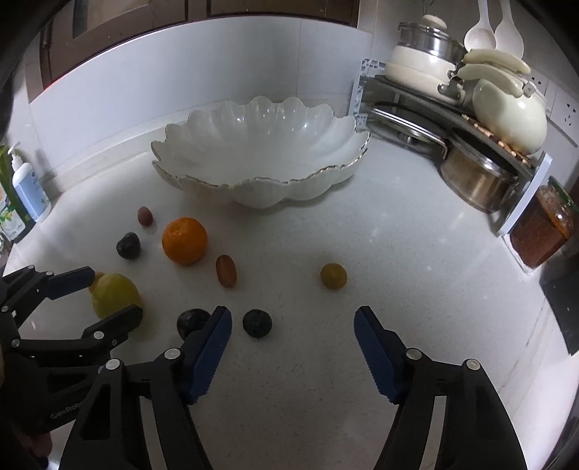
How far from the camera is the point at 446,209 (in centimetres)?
27.7

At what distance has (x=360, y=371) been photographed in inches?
5.73

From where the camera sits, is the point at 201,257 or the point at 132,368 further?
the point at 201,257

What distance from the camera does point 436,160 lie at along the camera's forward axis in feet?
1.263

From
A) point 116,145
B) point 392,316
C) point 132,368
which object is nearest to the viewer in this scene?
point 132,368

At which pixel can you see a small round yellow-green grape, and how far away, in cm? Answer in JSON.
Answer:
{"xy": [333, 276], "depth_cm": 18.0}

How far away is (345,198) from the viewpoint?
0.269 m

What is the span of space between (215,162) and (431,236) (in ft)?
1.023

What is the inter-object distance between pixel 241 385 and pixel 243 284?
0.087 metres

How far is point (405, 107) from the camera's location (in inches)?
17.36

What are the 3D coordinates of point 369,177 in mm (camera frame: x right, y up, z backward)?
(114, 106, -307)

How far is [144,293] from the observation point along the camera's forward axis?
0.175 metres

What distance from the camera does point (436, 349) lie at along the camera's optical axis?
0.153 m

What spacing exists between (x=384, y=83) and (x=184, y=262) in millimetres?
436

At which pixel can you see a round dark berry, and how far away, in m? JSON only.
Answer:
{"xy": [257, 322], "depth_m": 0.156}

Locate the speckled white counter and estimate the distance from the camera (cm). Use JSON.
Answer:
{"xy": [325, 349], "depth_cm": 15.7}

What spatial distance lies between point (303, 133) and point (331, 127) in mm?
49

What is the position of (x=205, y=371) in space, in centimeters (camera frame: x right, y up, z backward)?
(-3.3, -4.8, -7.2)

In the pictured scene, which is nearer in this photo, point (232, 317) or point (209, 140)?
point (232, 317)

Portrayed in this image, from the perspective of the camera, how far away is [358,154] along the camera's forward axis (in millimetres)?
227
